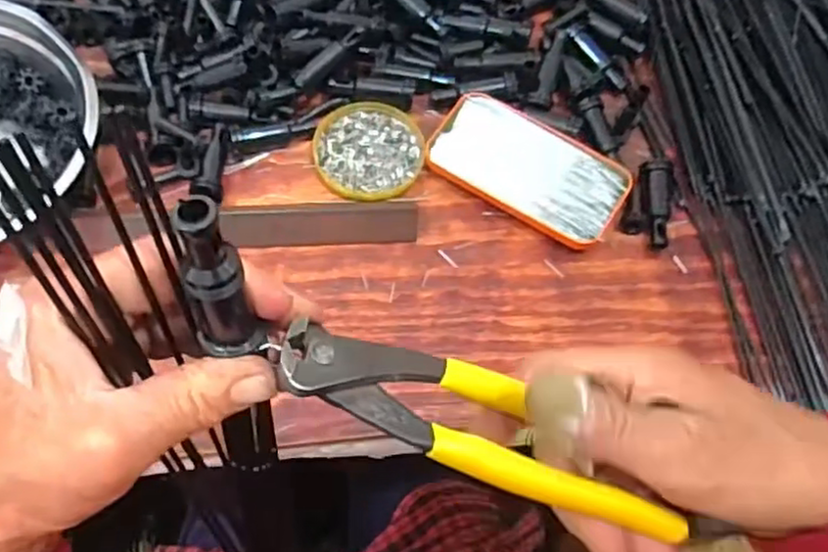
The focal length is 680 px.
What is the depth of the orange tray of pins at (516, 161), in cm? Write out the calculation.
Edges: (441, 123), (617, 218)
Real span ≈ 15.0 cm
Span in the image = sqrt((617 - 441)^2 + (218 - 123)^2) = 200 px
Distance = focal length * real span / span in the image = 680 * 15.0 / 200 = 51.0 cm
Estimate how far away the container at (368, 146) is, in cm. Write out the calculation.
Edges: (312, 151), (425, 151)
Real span ≈ 8.7 cm
Span in the image = 425 - 312 = 113 px
Distance = focal length * real span / span in the image = 680 * 8.7 / 113 = 52.4 cm
